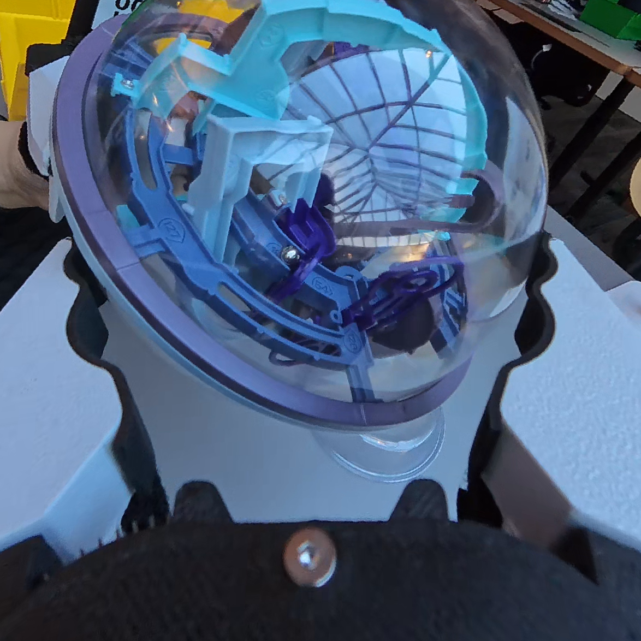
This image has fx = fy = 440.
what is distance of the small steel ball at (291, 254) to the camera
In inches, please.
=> 4.1 in.
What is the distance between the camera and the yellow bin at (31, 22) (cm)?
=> 43.0 cm.
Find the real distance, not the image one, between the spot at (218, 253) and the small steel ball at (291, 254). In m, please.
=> 0.017 m.
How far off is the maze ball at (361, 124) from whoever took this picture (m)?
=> 0.102 m.
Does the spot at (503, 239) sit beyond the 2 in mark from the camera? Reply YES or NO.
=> YES.
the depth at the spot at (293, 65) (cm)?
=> 10.0 cm.
